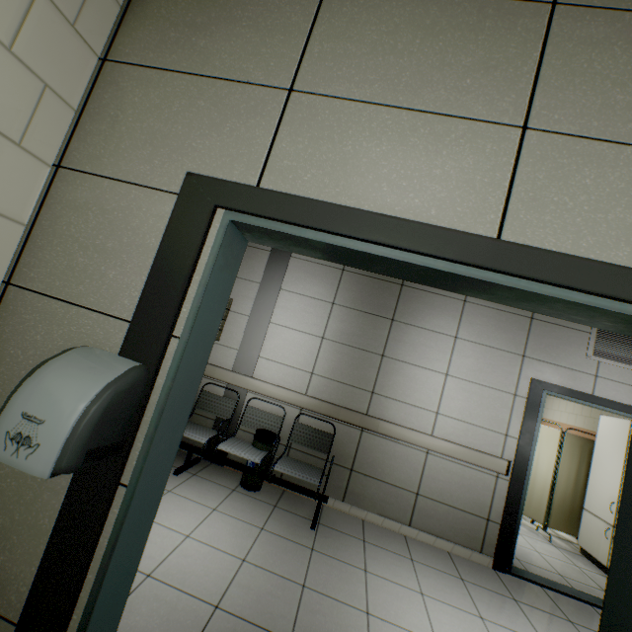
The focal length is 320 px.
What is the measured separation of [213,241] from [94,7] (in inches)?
42.2

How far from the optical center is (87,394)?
871 millimetres

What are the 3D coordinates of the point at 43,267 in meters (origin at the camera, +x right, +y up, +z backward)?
(-1.01, 0.18, -1.17)

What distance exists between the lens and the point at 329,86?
3.76ft

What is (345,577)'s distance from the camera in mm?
2656

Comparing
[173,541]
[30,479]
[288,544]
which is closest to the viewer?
[30,479]

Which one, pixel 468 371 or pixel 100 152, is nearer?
pixel 100 152

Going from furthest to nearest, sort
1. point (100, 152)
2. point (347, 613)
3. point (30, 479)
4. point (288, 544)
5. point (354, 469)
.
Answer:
point (354, 469), point (288, 544), point (347, 613), point (100, 152), point (30, 479)

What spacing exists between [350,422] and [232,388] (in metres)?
1.61

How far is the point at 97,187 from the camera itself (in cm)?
120

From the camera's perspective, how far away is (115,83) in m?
1.27

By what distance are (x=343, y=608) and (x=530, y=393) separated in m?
3.04

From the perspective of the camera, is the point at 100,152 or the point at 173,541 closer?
the point at 100,152

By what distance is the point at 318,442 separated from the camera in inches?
154

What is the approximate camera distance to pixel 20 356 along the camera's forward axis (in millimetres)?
1121

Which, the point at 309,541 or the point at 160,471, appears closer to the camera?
the point at 160,471

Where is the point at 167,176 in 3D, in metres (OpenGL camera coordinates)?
(-0.55, 0.52, -1.17)

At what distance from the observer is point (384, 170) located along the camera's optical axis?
1066 millimetres

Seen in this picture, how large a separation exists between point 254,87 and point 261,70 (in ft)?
0.24

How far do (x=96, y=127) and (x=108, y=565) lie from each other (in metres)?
1.55

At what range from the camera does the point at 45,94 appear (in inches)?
45.3

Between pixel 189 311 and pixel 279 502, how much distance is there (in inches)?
130

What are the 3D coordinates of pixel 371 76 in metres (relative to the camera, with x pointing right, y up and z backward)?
(0.20, 0.86, -1.13)
